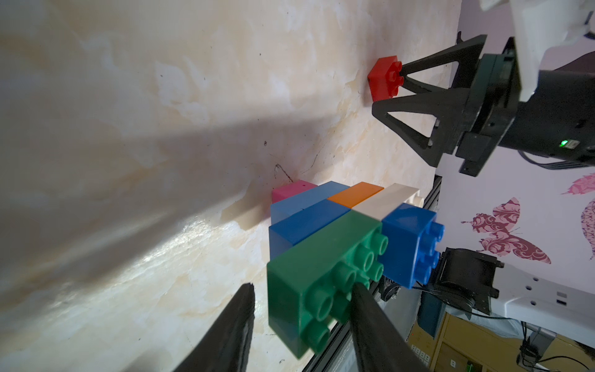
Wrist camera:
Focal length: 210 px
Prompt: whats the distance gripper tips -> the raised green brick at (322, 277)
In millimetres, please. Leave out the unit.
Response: 26

